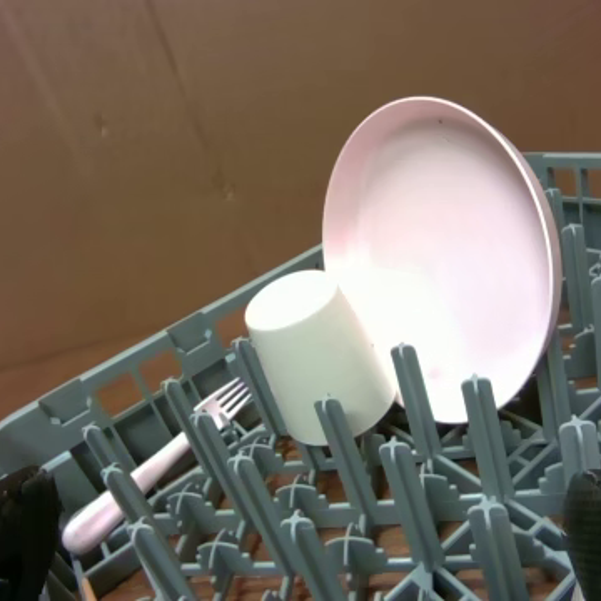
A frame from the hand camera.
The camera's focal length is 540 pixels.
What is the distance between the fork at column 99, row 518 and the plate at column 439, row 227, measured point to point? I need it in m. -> Roughly 0.279 m in a straight line.
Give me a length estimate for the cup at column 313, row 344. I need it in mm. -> Around 101 mm long.
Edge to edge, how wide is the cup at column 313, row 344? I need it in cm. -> I'd say 6.2 cm.
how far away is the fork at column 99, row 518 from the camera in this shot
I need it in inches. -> Looks like 13.4 in.
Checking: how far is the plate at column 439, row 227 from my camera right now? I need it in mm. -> The camera is 325 mm from the plate at column 439, row 227.
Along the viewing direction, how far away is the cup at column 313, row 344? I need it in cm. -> Estimated at 29.4 cm.
